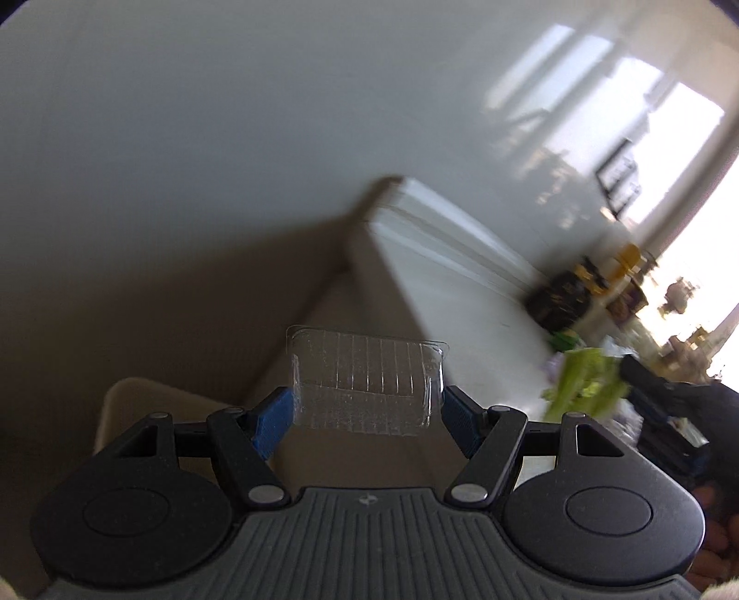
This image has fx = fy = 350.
Can you tell me whether the spot at pixel (293, 201) or the spot at pixel (489, 562) is closer to the camera? The spot at pixel (489, 562)
What's the range from the camera to the spot at pixel (503, 171)? 361 mm
So how far away from us is the spot at pixel (285, 201) in this picture? 307 mm
Please give distance of the spot at pixel (503, 171) from the spot at pixel (391, 72). 193 mm
Given 100 mm, is the spot at pixel (391, 72) nearer the camera than that? Write 1 for yes and 0 for no. 0
